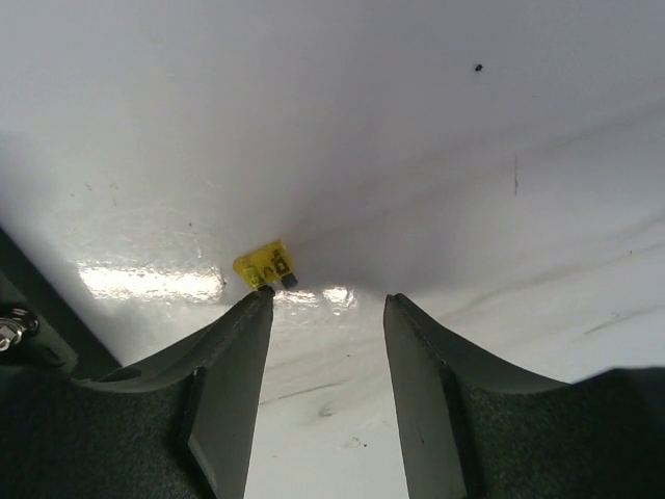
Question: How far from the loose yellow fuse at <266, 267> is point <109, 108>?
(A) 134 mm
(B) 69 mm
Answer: B

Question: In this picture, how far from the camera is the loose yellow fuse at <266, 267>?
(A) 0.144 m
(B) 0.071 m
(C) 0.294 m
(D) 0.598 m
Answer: A

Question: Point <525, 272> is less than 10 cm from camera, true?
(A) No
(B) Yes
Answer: A

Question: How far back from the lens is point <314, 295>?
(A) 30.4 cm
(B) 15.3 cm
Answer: B

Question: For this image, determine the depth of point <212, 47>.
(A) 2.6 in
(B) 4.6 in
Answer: B

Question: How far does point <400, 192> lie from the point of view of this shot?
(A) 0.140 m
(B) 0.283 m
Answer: A

